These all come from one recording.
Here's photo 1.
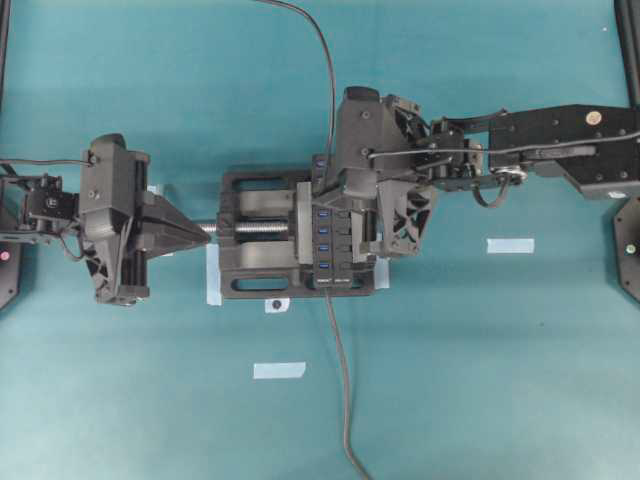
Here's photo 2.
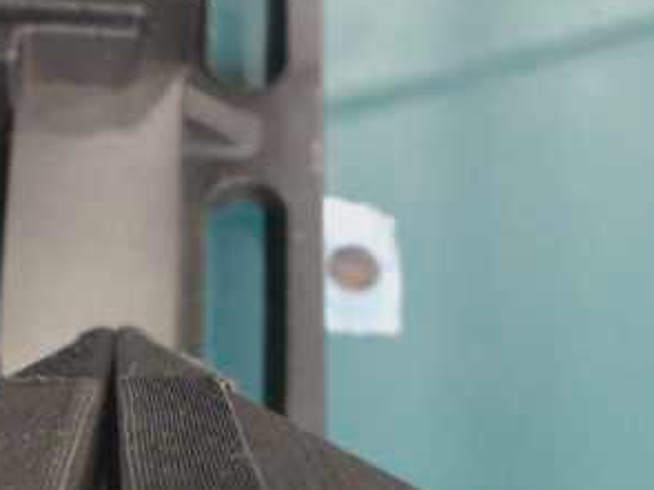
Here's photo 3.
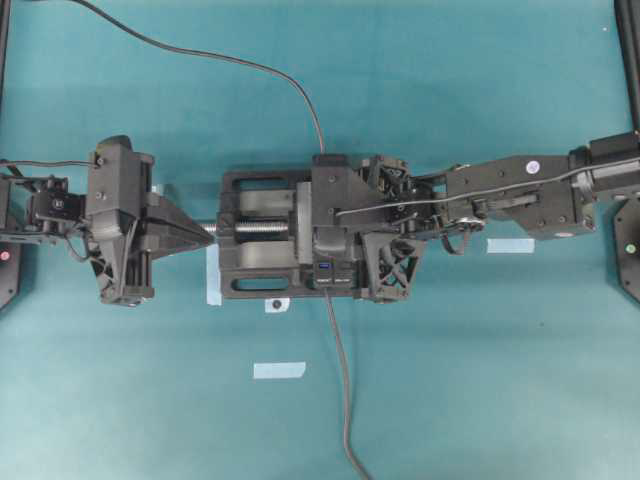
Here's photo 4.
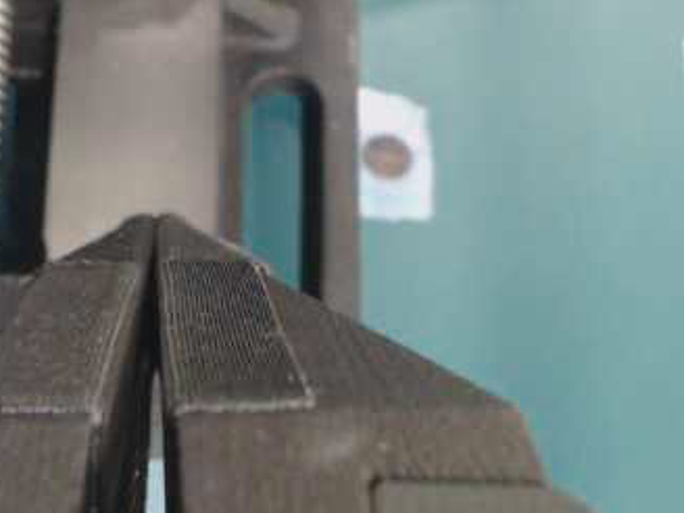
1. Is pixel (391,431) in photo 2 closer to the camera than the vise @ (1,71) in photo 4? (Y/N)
N
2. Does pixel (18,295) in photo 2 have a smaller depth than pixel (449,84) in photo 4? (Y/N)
Y
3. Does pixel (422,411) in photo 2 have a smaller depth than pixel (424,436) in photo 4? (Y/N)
N
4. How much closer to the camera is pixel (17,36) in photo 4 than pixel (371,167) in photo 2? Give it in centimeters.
4.6 centimetres
